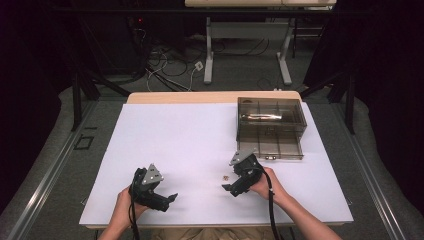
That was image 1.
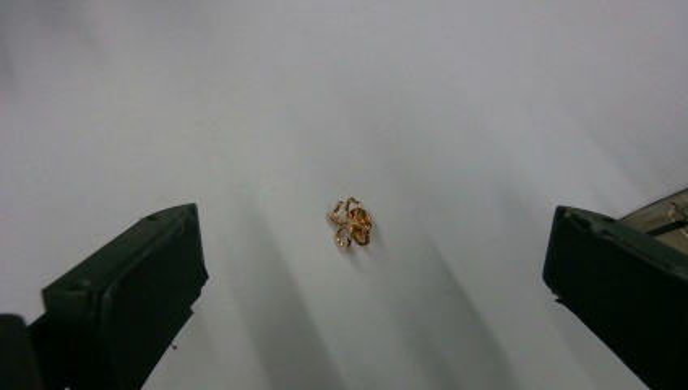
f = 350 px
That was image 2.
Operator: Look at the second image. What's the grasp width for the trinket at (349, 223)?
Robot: 0.5 inches
